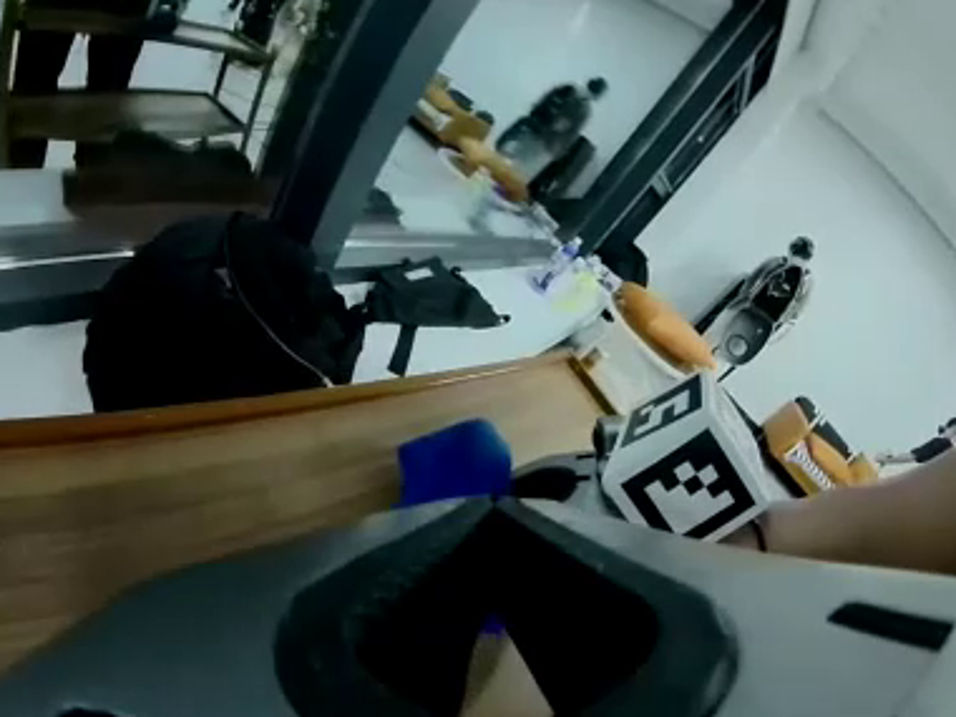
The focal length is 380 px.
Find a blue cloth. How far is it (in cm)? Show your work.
Position in the image: (456, 464)
Edges: (401, 468), (509, 454)
Size in the image = √((509 − 401)² + (468 − 454)²) = 109 px
True size ≈ 7.6 cm
Depth = focal length × true size ÷ size in the image = 380 × 7.6 ÷ 109 = 26.5 cm
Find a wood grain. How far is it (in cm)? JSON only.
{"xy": [220, 476], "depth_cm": 18.9}
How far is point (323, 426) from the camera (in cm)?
25.4
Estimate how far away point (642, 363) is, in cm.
174.3
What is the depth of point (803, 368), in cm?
292.9
